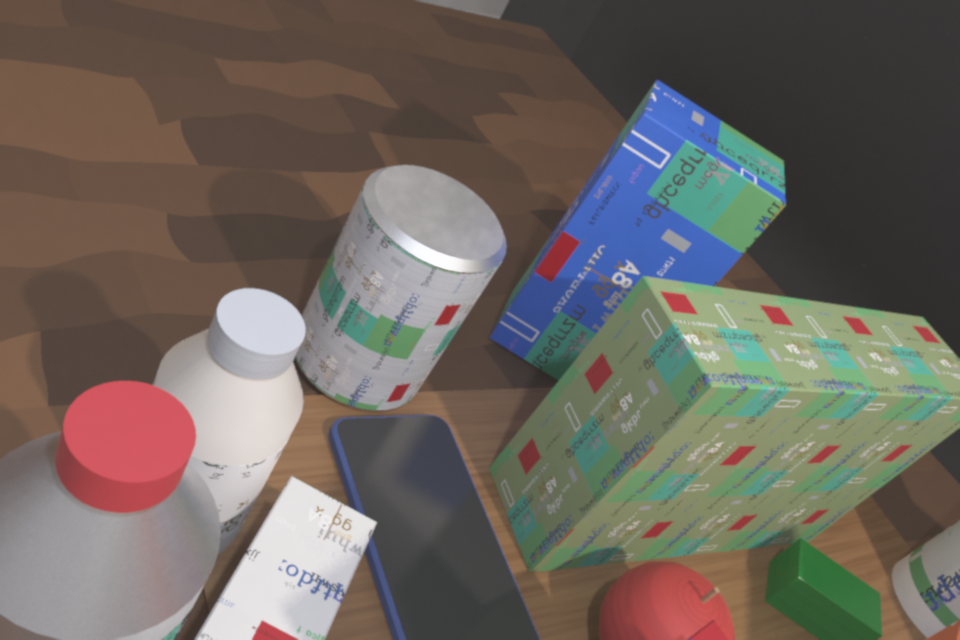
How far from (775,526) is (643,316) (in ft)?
0.662

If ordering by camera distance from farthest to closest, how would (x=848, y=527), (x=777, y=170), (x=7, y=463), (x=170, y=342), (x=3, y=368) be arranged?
(x=848, y=527) → (x=777, y=170) → (x=170, y=342) → (x=3, y=368) → (x=7, y=463)

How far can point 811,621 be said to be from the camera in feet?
1.533

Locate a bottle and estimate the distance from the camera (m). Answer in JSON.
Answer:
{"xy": [106, 522], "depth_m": 0.200}

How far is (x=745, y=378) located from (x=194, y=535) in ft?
0.720

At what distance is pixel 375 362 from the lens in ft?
1.325

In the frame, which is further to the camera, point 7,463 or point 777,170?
point 777,170

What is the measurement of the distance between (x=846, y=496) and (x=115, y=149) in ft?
1.551

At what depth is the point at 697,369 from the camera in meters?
0.329

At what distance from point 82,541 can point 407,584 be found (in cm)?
18.6

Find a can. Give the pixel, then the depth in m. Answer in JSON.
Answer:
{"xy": [397, 286], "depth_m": 0.374}

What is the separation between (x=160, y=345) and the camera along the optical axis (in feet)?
1.327

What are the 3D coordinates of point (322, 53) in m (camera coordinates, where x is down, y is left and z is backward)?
(-0.221, 0.131, -0.691)

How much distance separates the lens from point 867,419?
0.403m

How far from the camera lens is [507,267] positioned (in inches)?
23.44

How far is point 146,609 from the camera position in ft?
0.693

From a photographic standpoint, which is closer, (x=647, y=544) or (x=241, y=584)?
(x=241, y=584)

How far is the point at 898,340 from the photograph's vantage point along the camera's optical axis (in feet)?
1.437

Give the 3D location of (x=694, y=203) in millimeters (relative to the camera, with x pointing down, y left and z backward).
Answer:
(-62, -113, -439)
